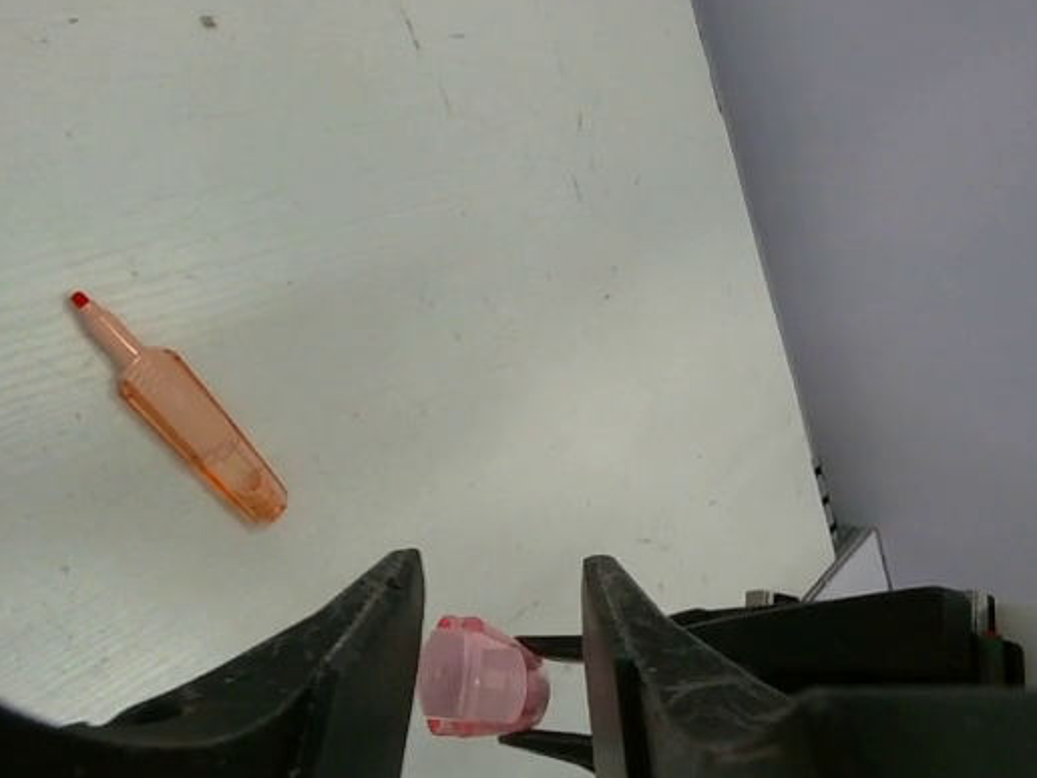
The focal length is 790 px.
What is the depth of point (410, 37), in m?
0.409
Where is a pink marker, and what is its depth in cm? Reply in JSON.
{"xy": [485, 686], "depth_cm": 17.6}
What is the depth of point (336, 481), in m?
0.376
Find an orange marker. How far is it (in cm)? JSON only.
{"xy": [157, 384], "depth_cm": 31.1}
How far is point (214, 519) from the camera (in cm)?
33.6
